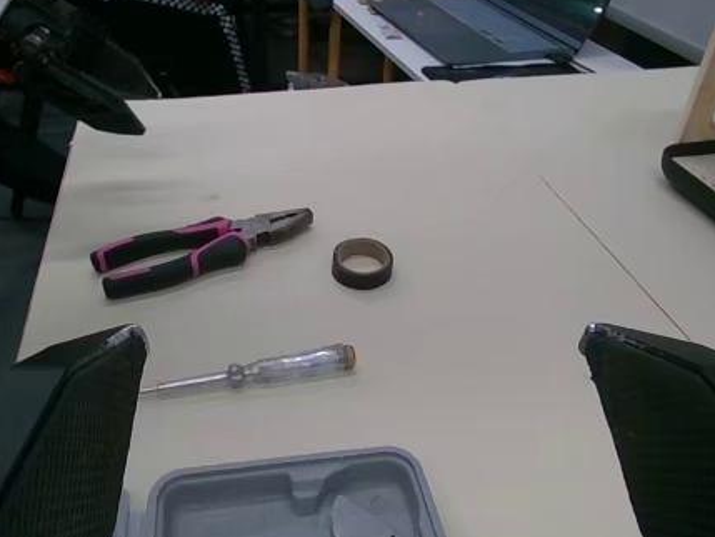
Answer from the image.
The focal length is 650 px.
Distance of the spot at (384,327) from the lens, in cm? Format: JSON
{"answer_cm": 40}
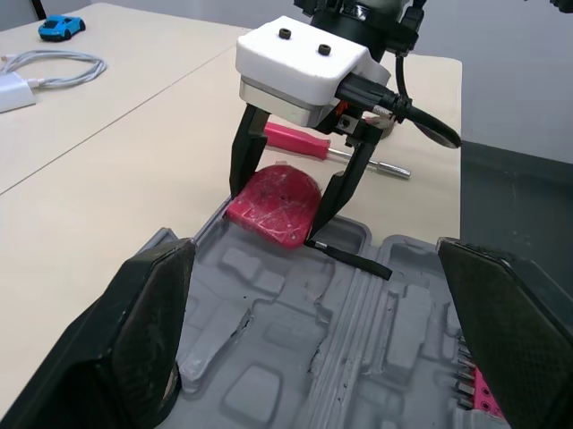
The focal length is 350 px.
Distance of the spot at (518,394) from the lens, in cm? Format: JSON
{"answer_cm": 7}
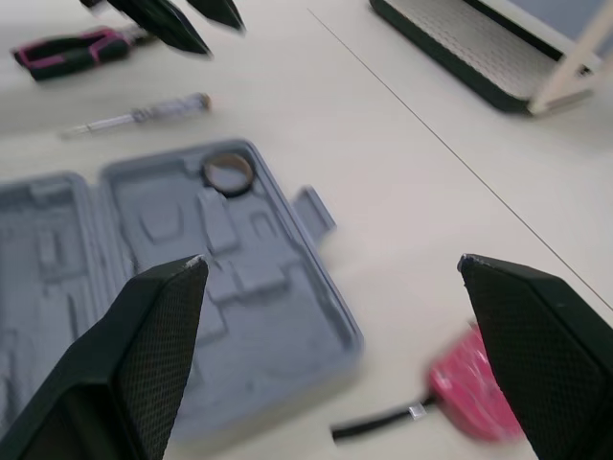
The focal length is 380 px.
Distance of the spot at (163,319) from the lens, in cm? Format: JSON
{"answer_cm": 7}
